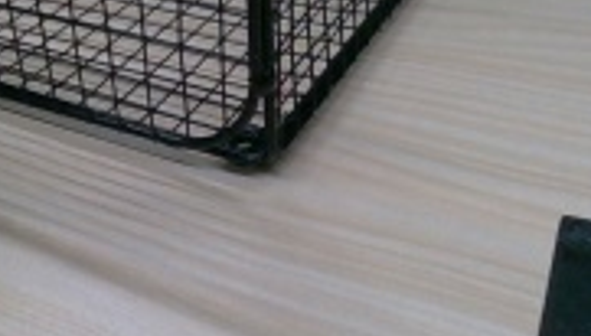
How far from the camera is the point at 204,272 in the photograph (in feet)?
0.628

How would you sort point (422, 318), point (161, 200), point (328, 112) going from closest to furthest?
point (422, 318) < point (161, 200) < point (328, 112)

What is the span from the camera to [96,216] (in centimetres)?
20.7

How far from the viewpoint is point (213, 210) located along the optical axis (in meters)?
0.211

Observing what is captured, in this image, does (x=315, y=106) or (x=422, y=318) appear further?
(x=315, y=106)

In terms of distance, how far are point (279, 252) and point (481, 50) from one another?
13.1cm

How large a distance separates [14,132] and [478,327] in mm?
164

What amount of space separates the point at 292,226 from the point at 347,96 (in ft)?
0.229

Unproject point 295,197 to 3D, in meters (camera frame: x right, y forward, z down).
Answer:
(-0.001, 0.216, 0.009)

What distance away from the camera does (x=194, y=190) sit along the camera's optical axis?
21.8 centimetres

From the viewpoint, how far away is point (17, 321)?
0.176 meters

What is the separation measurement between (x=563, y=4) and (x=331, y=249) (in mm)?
171

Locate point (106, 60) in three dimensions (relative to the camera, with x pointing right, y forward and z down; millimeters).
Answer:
(-75, 275, -43)

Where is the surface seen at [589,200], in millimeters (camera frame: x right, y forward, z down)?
(82, 218, 10)

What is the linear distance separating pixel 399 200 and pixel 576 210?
0.157ft

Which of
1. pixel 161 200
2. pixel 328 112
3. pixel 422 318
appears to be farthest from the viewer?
pixel 328 112

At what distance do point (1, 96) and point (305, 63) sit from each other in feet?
0.374

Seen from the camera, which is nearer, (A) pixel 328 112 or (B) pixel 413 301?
(B) pixel 413 301

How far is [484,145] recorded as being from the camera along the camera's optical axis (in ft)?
0.778

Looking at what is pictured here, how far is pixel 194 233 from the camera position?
0.668 feet

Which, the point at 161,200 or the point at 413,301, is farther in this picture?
the point at 161,200

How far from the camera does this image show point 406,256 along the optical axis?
0.652ft

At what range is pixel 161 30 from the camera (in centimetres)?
29.2
